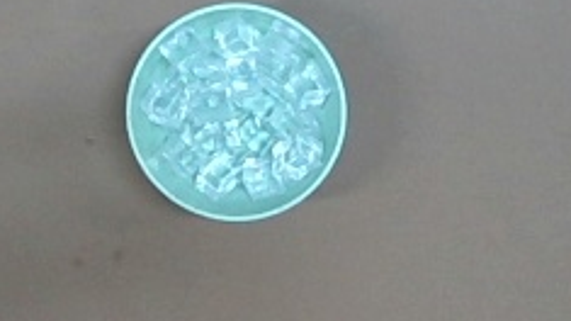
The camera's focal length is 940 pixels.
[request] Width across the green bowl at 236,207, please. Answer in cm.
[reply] 13.6 cm, roughly.
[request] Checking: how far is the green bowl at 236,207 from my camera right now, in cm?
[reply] It's about 59.7 cm away.
